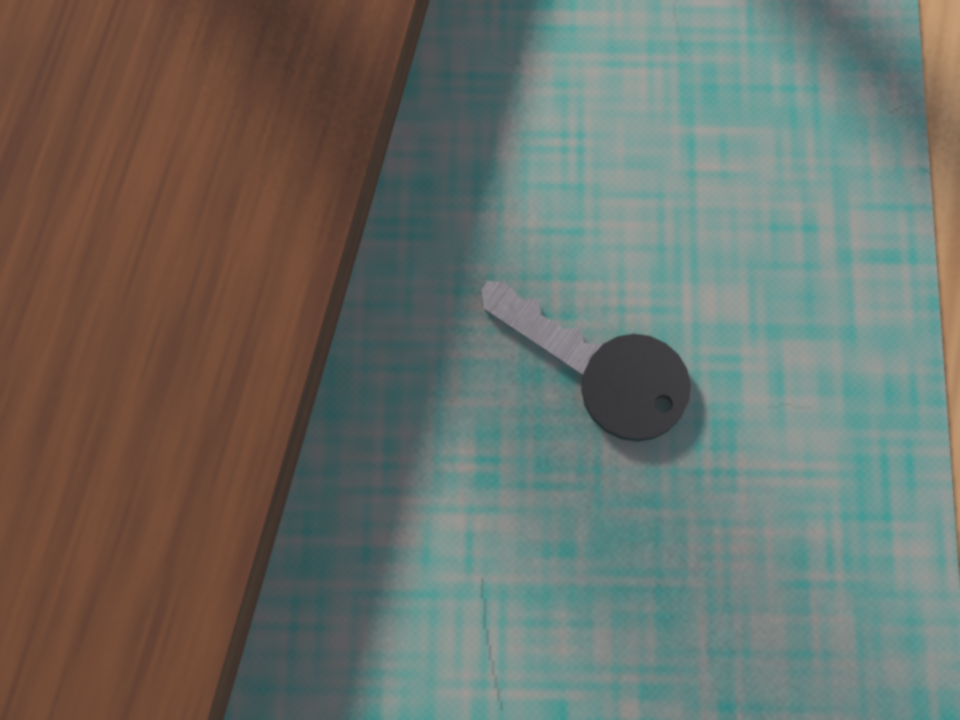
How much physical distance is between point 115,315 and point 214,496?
4.4 centimetres

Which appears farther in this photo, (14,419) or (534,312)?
(534,312)

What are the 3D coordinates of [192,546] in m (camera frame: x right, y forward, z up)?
(-0.057, 0.284, -0.037)

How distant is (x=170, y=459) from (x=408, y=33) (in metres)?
0.107

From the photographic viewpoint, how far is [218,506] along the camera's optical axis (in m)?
0.286

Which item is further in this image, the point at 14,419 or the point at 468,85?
the point at 468,85

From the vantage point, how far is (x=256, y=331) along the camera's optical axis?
0.296 metres

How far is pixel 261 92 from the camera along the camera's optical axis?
311 mm

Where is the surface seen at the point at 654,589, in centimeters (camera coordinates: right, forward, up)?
(3.6, 30.0, -4.8)

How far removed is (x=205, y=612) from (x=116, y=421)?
43 mm

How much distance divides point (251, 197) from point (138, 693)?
0.340 ft

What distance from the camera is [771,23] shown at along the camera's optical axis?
335 millimetres

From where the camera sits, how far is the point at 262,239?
0.989 ft

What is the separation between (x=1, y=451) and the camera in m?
0.289

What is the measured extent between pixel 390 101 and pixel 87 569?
0.387 ft

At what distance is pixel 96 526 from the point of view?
0.935 ft

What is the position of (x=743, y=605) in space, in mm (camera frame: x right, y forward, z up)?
(55, 299, -51)

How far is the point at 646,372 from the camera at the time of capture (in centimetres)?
30.9

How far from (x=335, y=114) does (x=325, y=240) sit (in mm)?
29

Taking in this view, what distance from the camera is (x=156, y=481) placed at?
28.8 cm
